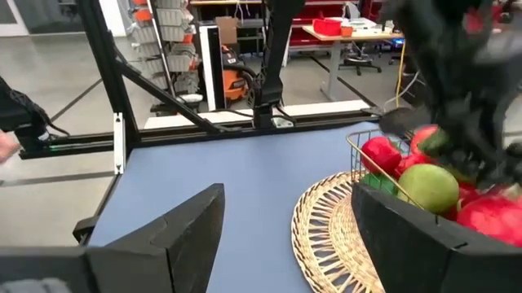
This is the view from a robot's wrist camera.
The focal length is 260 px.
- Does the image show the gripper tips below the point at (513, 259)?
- No.
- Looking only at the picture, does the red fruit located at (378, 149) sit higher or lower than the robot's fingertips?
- Higher.
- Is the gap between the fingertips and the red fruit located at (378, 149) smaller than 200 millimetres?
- No.
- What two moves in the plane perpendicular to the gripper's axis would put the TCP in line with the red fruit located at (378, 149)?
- Right 183 millimetres, then down 102 millimetres.
